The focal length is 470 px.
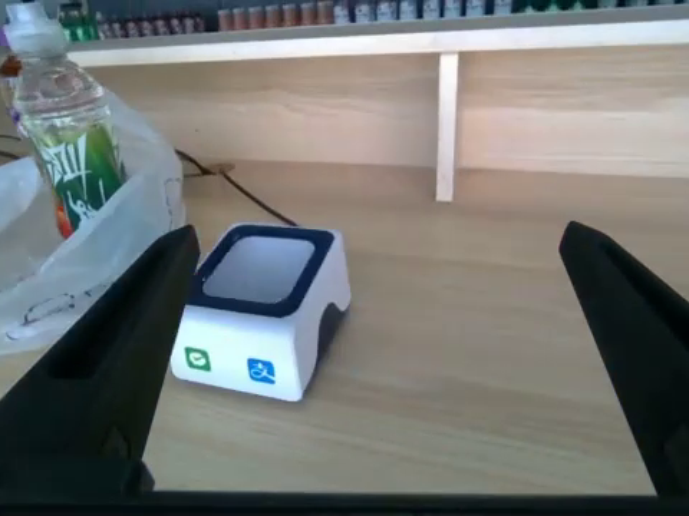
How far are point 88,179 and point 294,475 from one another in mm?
303

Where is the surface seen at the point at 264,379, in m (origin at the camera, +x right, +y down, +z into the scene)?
(-0.048, 0.073, 0.287)

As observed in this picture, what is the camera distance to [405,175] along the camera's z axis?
593 millimetres

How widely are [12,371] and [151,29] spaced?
6.575ft

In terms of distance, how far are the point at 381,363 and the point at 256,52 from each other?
359 millimetres

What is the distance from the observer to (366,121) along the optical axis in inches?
23.86

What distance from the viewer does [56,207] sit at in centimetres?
48.3

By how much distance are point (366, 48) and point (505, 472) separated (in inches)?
15.24

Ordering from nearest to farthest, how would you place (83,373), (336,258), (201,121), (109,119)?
(83,373)
(336,258)
(109,119)
(201,121)

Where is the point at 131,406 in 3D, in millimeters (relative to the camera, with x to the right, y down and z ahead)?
(-37, 26, 83)

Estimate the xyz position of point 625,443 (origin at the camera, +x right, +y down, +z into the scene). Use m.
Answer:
(0.151, 0.100, 0.252)

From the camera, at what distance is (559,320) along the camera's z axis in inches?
13.40

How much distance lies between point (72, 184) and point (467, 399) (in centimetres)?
35.6

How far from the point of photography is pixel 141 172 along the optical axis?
433 mm

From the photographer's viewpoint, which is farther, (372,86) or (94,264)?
(372,86)

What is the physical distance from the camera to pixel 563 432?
262 mm

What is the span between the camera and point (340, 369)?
319 millimetres

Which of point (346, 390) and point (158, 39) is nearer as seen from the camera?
point (346, 390)

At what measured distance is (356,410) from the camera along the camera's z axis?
0.288 metres

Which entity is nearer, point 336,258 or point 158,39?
point 336,258

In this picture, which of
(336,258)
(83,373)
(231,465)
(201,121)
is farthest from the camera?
(201,121)

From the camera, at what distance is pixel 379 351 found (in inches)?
12.95

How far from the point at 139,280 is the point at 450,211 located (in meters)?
0.431
